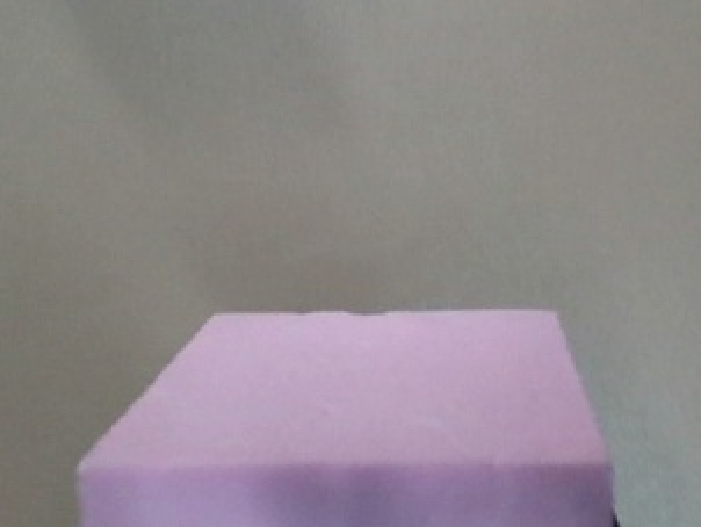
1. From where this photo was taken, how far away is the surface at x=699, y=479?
Estimated at 13.2 in.
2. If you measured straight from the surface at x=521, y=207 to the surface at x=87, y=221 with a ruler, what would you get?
roughly 5.9 in
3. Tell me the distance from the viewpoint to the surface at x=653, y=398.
Close to 12.9 in.
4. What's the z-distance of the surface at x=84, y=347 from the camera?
I'd say 12.9 in.
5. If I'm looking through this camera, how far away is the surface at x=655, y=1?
Approximately 11.6 in.
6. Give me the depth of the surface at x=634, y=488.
Maybe 13.3 in.
